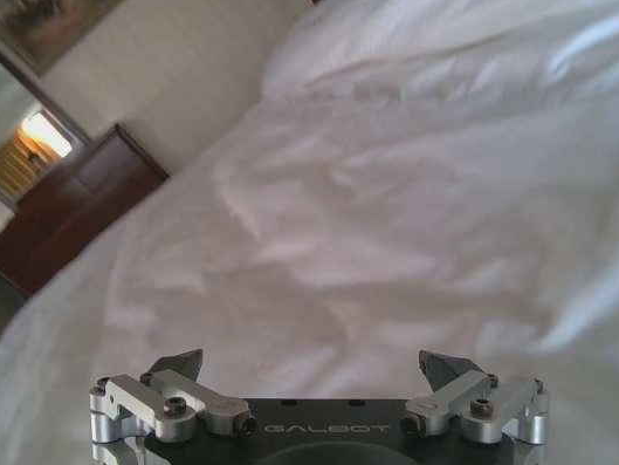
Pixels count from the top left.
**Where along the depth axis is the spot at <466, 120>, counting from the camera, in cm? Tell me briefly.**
The z-distance from the camera to the spot at <466, 120> is 42.7 cm.

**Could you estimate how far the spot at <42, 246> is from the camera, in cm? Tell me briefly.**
Relative to the camera, the spot at <42, 246> sits at a depth of 267.5 cm.

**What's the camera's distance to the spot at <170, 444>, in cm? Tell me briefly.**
The depth of the spot at <170, 444> is 11.5 cm.

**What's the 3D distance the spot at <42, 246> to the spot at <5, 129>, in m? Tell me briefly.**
Measured point to point, the spot at <42, 246> and the spot at <5, 129> are 0.828 m apart.

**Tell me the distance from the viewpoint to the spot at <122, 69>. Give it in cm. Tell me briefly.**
Seen from the camera, the spot at <122, 69> lies at a depth of 301.9 cm.

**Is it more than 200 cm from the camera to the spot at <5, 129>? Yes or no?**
Yes

